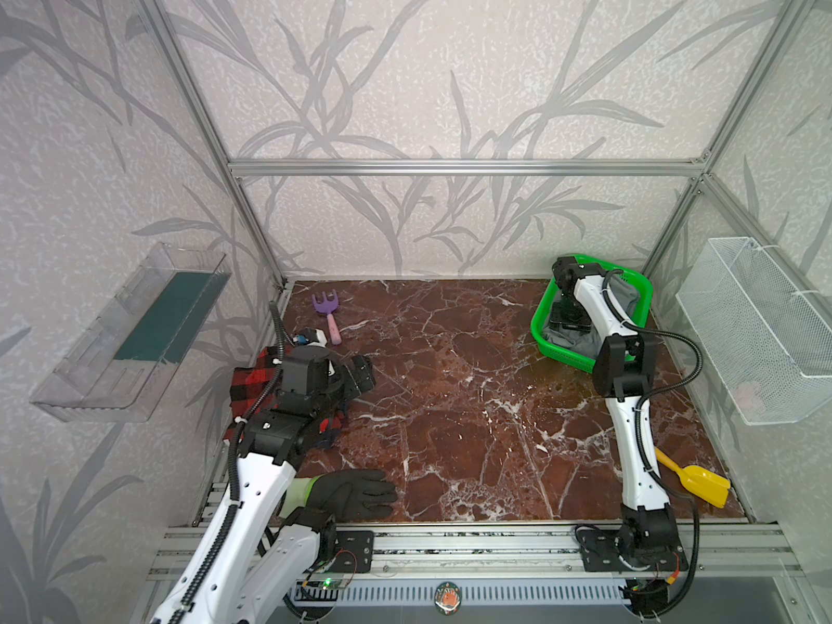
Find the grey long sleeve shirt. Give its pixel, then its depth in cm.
(623, 290), 109.5 cm
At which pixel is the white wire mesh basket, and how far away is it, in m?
(788, 363), 0.621 m
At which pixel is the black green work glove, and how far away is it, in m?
(313, 501), 0.814 m
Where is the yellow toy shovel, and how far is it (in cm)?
(704, 484), 83.5 cm
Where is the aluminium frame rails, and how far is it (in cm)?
(430, 552), 76.7 cm
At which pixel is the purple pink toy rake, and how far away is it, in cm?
(327, 305), 117.0 cm
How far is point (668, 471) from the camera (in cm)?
85.9
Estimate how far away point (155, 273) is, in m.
0.758
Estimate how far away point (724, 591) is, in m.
0.719
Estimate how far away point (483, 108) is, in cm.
88.8
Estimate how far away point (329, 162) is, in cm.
96.7
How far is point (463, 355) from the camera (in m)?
1.059
